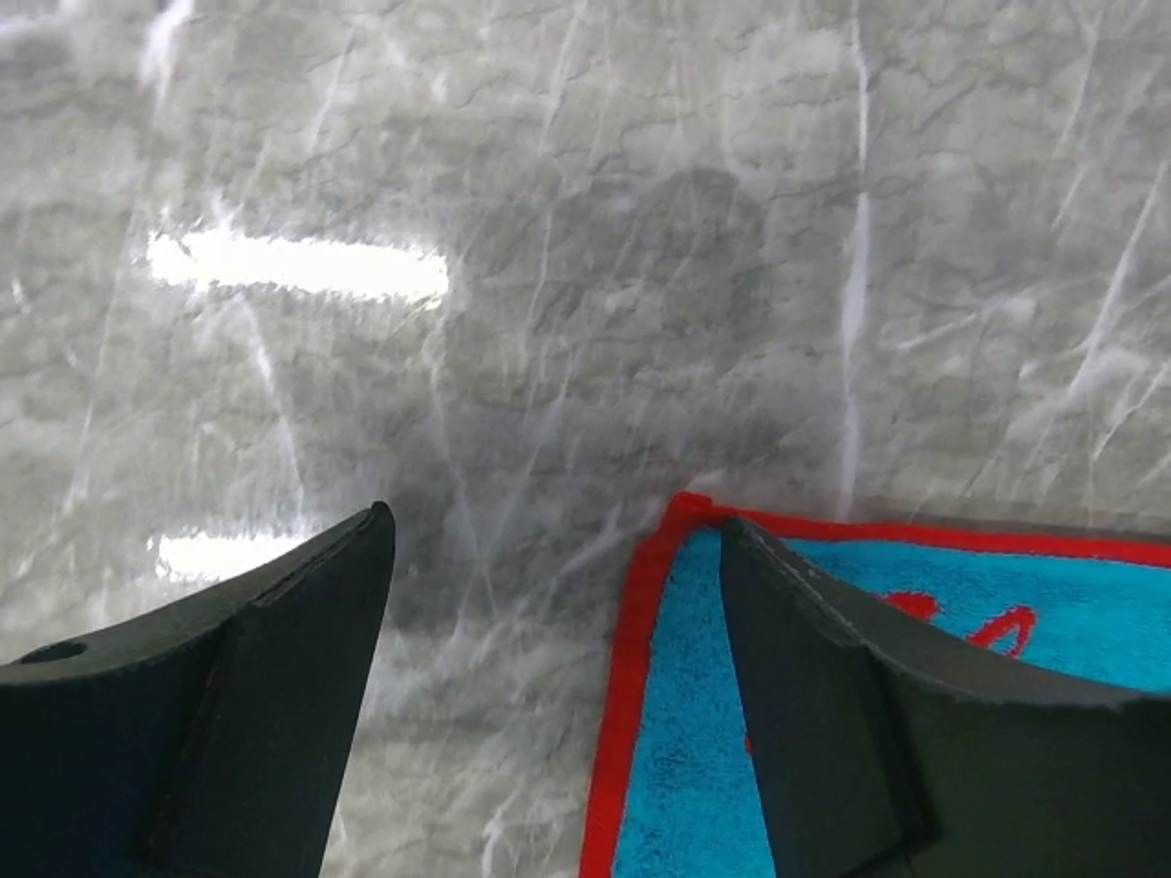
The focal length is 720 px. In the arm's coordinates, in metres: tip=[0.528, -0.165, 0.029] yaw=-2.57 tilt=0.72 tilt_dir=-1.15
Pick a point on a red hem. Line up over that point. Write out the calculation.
Red hem: at (688, 513)
Going straight down, the gripper lands at: (551, 516)
Error right in the image ≈ 0.030 m
Error up in the image ≈ 0.001 m
Image right, in the arm's axes = (cos(yaw), sin(yaw)) = (cos(-2.57), sin(-2.57)) = (-0.841, -0.541)
Image up, in the arm's axes = (-sin(yaw), cos(yaw)) = (0.541, -0.841)
Move = error right × image right + error up × image up = 0.030 × (-0.841, -0.541) + 0.001 × (0.541, -0.841) = (-0.025, -0.017) m
Goal = tip + move = (0.528, -0.165) + (-0.025, -0.017) = (0.503, -0.182) m
Distance to move = √((-0.025)² + (-0.017)²) = 0.030 m
Already lined up (within 0.02 m)? 0.030 ≥ 0.02, so no
